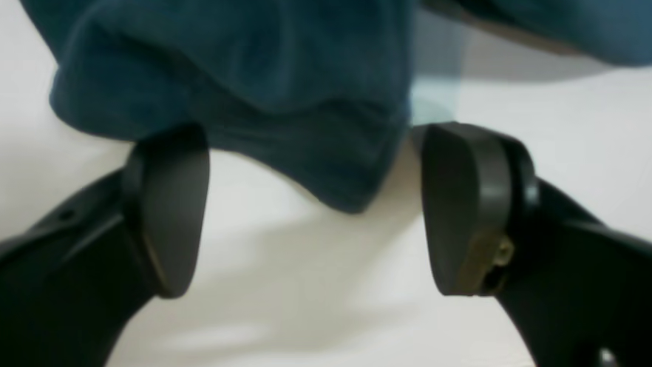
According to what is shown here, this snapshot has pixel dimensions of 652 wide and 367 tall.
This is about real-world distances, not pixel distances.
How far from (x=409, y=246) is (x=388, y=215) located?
1.4 cm

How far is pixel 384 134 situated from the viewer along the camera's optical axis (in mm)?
116

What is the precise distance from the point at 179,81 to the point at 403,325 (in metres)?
0.12

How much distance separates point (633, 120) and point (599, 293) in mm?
69

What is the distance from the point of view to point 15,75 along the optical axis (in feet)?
0.47

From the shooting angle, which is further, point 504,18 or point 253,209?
point 253,209

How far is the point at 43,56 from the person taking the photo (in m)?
0.14

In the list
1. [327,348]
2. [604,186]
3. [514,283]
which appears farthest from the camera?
[327,348]

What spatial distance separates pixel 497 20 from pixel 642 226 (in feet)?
0.26

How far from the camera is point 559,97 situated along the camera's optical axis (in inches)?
4.38

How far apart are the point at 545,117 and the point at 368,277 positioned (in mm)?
81

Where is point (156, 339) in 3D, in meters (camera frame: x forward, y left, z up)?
(0.201, 0.084, -0.077)

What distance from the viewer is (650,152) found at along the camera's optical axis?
11.2cm

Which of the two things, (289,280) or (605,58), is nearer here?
(605,58)

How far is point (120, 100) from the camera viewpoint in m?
0.13

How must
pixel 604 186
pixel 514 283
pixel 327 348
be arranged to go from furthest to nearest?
1. pixel 327 348
2. pixel 604 186
3. pixel 514 283

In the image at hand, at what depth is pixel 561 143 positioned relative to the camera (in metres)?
0.12

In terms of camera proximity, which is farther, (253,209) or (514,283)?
(253,209)

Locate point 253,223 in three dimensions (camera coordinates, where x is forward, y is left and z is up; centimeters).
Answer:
(15.1, 2.7, -1.5)

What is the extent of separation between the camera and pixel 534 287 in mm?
79

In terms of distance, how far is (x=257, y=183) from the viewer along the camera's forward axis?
5.61 inches

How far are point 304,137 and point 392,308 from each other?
0.252 feet

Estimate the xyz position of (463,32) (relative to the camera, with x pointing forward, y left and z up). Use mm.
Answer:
(110, -38, 42)
